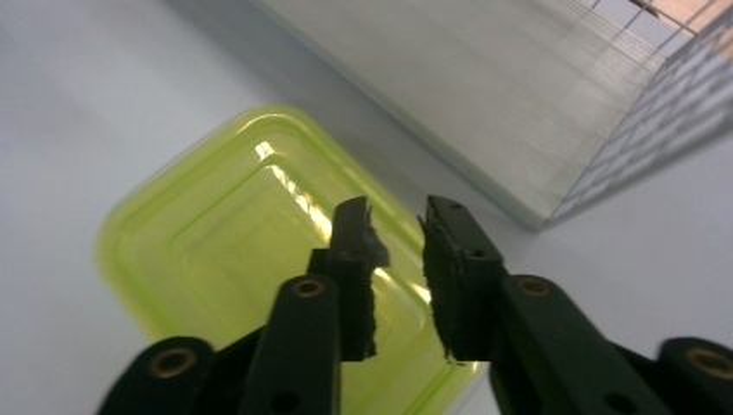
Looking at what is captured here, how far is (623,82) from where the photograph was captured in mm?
240

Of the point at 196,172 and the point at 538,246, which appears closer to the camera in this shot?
the point at 196,172

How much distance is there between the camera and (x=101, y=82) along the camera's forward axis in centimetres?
24.2

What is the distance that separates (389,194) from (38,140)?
0.706 ft

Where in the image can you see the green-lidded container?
(225,260)

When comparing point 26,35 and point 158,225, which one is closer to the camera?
point 158,225

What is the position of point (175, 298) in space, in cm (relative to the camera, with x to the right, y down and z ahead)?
(-8.4, 4.0, 16.6)

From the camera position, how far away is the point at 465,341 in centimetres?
7.7

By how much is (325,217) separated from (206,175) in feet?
0.222

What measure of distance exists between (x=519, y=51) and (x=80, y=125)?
28.3 centimetres

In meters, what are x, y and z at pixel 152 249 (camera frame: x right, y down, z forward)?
(-0.094, 0.019, 0.164)

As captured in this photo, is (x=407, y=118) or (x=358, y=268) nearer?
(x=358, y=268)

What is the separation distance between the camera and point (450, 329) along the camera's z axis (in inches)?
3.06

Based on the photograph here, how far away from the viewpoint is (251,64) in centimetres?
25.2

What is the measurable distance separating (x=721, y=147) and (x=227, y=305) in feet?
1.050

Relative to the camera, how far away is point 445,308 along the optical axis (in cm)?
8.2

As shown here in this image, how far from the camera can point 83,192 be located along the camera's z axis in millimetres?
217

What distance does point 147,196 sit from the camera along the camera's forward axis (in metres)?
0.166
